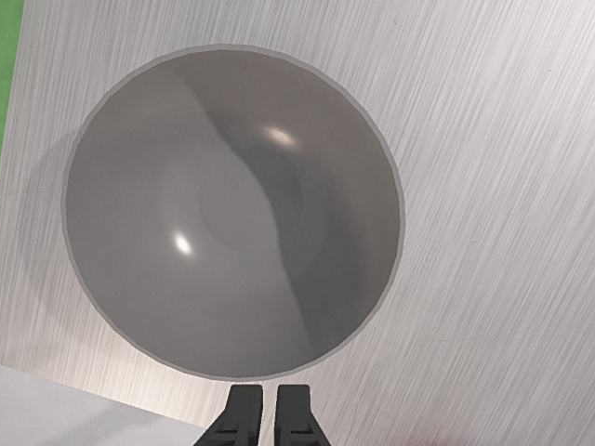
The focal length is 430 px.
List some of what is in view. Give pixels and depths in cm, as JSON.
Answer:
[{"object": "bowl", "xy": [232, 213], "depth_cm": 32.2}]

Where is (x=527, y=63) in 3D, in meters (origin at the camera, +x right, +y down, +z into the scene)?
(0.157, -0.109, 0.295)

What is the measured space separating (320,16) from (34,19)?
201mm

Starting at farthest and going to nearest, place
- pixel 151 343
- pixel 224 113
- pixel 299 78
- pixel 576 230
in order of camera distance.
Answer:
pixel 576 230
pixel 224 113
pixel 151 343
pixel 299 78

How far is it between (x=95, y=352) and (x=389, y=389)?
0.248 meters

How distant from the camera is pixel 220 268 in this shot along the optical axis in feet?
1.072

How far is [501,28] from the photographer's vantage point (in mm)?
291

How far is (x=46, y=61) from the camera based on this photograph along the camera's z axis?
30.5 cm

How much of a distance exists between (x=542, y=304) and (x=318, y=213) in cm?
18.9

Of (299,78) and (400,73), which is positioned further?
(400,73)

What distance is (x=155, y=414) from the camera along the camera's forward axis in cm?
111.6

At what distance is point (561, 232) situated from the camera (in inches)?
12.66

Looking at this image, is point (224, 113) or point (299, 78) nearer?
point (299, 78)

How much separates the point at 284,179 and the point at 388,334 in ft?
0.489

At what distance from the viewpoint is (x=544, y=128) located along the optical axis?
1.000 feet

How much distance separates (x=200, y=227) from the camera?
0.324m

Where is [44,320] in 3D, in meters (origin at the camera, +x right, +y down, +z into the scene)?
(-0.211, 0.081, 0.353)

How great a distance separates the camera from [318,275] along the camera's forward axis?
0.310 m
